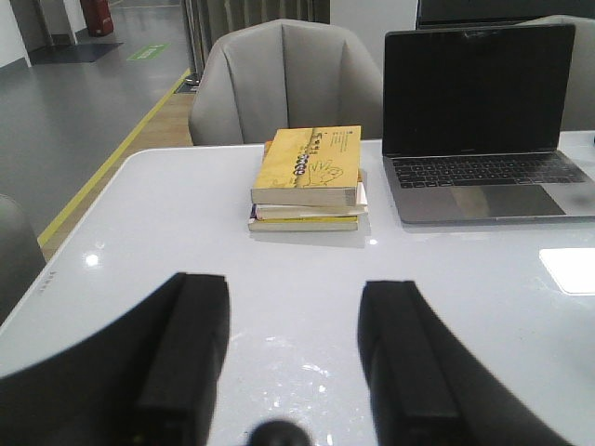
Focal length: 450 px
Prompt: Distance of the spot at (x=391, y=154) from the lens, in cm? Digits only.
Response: 80.3

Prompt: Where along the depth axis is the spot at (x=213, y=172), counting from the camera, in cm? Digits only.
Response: 80.5

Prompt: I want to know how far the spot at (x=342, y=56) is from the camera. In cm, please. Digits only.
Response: 109.3

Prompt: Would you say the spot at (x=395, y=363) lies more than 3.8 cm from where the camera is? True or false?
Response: True.

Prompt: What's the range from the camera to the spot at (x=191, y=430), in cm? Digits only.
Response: 7.4

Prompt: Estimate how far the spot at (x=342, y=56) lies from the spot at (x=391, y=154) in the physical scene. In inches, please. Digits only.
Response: 15.6

